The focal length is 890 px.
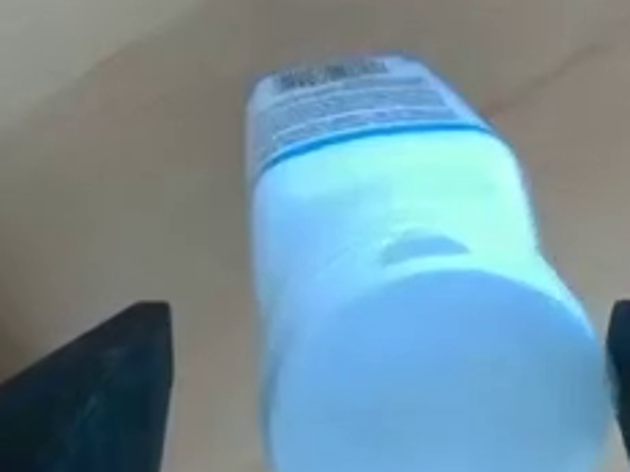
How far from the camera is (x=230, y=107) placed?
17.3 centimetres

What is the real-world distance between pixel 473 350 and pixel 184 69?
3.80 inches

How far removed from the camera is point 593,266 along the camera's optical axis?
195 millimetres

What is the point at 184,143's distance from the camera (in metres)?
0.176

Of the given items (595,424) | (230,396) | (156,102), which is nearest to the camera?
(595,424)

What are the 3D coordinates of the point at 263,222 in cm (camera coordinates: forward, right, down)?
(11.9, -0.7, -0.2)

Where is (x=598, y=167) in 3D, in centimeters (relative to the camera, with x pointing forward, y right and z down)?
(18.5, 5.9, -1.4)

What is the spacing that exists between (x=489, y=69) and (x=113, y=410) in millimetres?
115

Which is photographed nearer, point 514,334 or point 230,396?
point 514,334

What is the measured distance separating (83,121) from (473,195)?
0.300ft

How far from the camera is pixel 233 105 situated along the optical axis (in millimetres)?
173

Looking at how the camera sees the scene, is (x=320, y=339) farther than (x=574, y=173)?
No

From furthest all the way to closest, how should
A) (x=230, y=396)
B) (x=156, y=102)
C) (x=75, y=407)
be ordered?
(x=230, y=396)
(x=156, y=102)
(x=75, y=407)

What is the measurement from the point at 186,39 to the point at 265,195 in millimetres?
59

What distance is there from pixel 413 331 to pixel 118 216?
0.336ft

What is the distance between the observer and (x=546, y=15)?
17.0cm

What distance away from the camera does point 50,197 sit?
0.585 feet

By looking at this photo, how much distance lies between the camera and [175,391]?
0.659ft

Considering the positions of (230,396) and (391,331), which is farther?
(230,396)

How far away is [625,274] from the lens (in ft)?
0.643

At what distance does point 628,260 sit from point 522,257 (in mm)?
108

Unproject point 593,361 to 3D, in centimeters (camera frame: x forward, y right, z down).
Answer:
(9.6, 3.0, 1.3)

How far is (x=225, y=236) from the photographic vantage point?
0.185 m
